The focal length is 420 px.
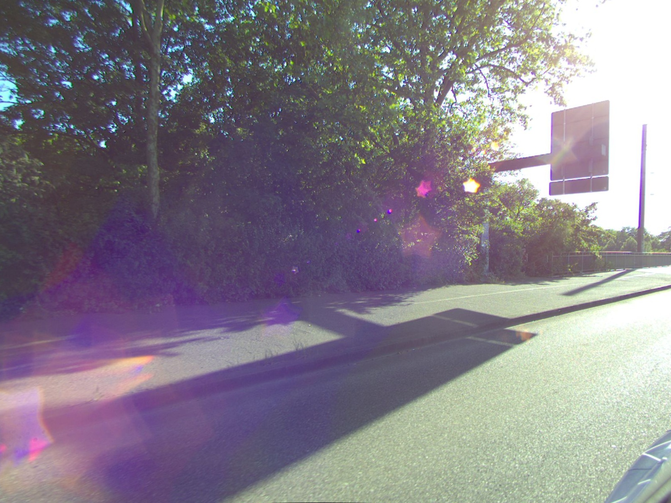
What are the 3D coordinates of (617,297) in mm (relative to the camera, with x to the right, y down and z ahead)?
(8532, 1358, 12968)

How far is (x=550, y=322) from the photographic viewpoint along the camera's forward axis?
8.70 m

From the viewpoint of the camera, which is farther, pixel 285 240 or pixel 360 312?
pixel 285 240

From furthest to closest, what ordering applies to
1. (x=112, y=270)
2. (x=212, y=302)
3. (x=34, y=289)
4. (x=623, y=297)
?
(x=623, y=297)
(x=212, y=302)
(x=112, y=270)
(x=34, y=289)

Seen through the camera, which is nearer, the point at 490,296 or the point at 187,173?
the point at 187,173

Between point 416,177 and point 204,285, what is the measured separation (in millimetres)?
8436

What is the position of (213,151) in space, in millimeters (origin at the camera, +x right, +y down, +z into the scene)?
(-2597, -2048, 8706)

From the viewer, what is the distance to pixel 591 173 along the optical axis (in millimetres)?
15022

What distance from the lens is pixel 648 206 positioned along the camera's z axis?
113ft

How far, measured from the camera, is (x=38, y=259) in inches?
285

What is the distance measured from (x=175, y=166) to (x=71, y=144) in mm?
7877

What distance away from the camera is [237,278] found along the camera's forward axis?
30.8ft

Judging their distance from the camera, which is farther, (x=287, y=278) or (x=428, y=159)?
(x=428, y=159)

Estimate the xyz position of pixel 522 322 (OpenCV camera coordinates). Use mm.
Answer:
(3835, 1409, 8716)

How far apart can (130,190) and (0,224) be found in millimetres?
2524

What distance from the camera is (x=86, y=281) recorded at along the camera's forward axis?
748 cm

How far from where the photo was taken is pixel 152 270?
26.8ft

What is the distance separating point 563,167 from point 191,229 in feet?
44.6

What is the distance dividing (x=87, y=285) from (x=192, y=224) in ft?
7.64

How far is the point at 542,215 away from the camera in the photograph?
25569 mm

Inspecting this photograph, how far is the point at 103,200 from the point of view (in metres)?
8.73

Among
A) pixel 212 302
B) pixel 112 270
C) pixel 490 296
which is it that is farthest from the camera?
pixel 490 296

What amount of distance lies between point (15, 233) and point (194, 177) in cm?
360
